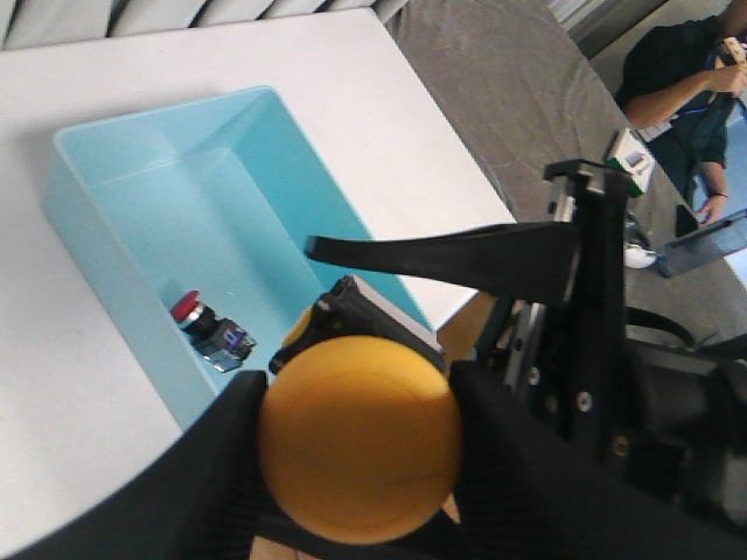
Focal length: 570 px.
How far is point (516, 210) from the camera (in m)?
1.007
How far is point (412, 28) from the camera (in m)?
1.042
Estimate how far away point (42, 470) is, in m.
0.430
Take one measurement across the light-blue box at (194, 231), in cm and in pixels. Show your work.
Physical size ≈ 24.9 cm
Endpoints: (98, 294), (316, 154)
Size in pixels = √((316 - 98)² + (294 - 154)²) = 259 px
